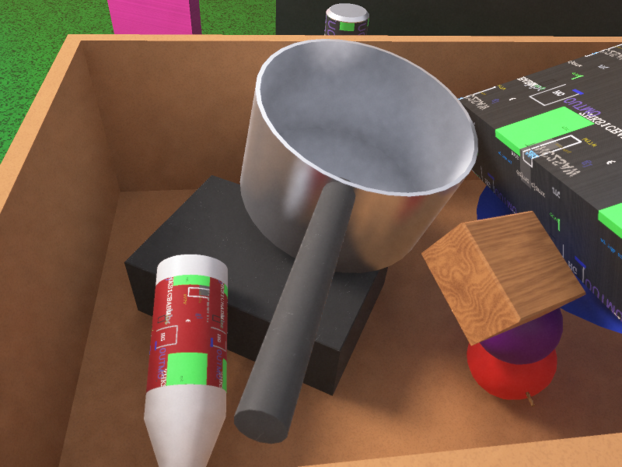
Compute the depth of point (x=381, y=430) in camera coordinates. about 37.5 cm
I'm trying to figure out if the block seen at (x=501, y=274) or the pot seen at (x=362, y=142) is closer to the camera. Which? the block
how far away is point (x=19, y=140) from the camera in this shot about 32.7 cm
